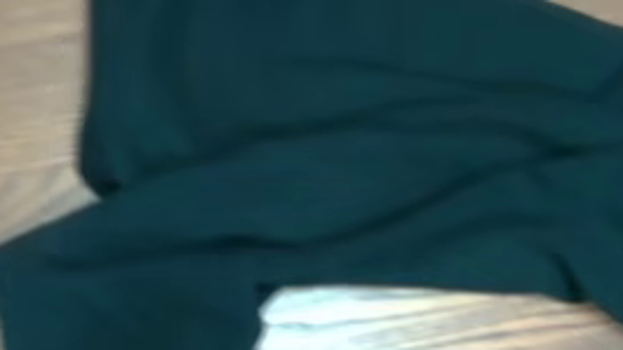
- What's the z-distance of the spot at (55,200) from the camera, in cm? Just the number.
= 47.0
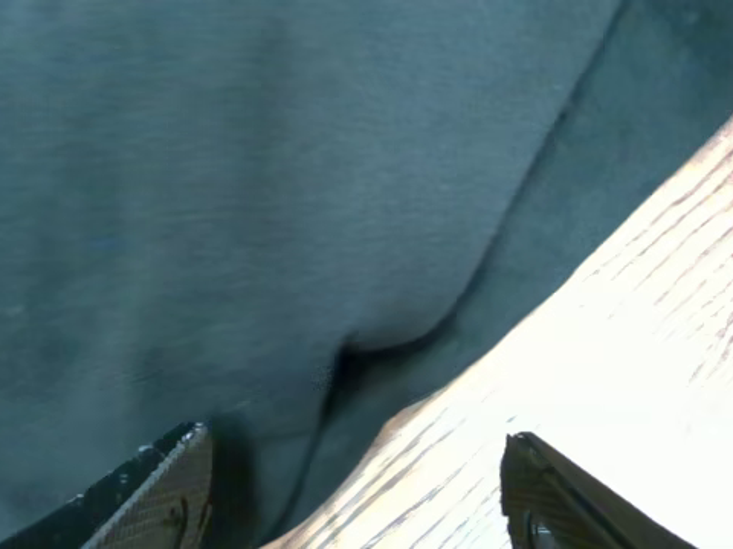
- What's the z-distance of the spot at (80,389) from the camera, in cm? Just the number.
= 12.7
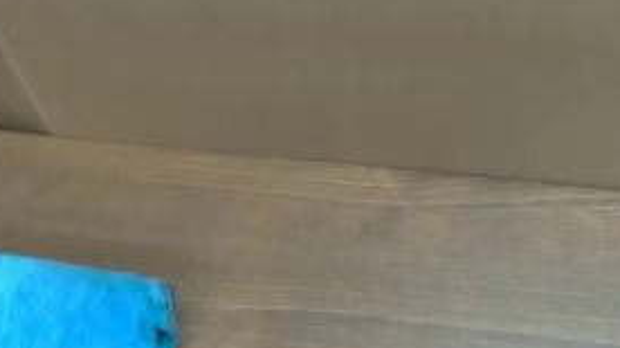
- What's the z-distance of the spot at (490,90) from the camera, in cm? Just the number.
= 62.9
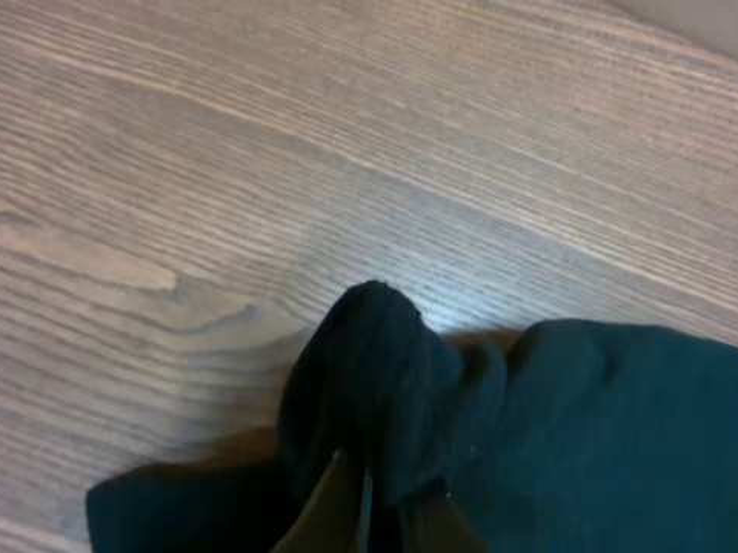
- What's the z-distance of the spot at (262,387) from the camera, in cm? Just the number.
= 23.8
